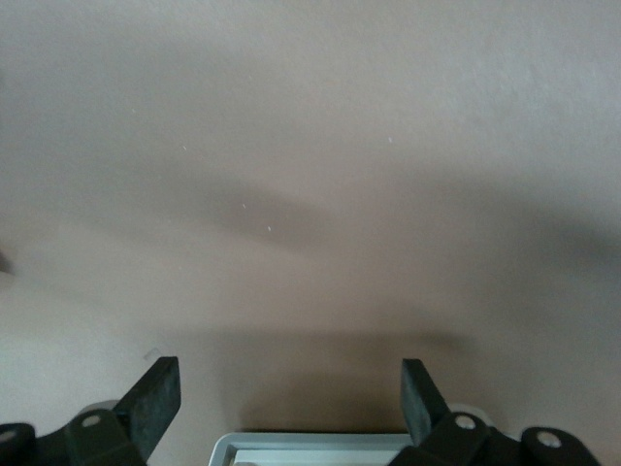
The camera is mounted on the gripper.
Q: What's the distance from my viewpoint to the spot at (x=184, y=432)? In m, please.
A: 0.385 metres
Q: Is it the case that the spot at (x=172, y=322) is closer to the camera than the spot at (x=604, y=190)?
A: no
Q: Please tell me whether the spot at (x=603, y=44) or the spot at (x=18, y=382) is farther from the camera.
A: the spot at (x=18, y=382)
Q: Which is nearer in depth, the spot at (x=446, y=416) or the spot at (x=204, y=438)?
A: the spot at (x=446, y=416)
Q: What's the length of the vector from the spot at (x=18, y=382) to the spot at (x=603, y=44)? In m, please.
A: 0.562 metres
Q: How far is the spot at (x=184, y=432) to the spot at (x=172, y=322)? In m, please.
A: 0.136 metres
